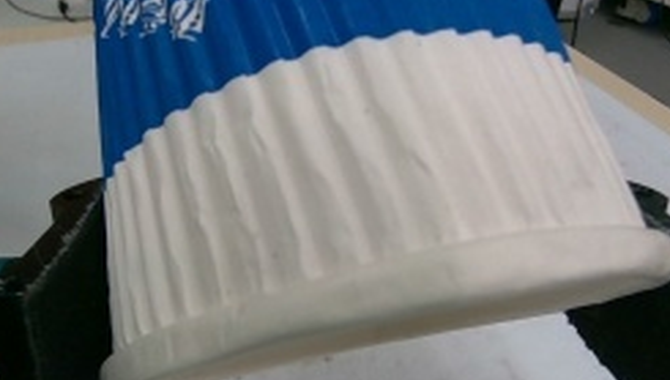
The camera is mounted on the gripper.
The camera sees the cup located at (x=354, y=148) at a depth of 66 mm.
Looking through the camera, the spot at (x=354, y=9) is about 89 mm away.
The spot at (x=531, y=200) appears at a camera distance of 66 mm.
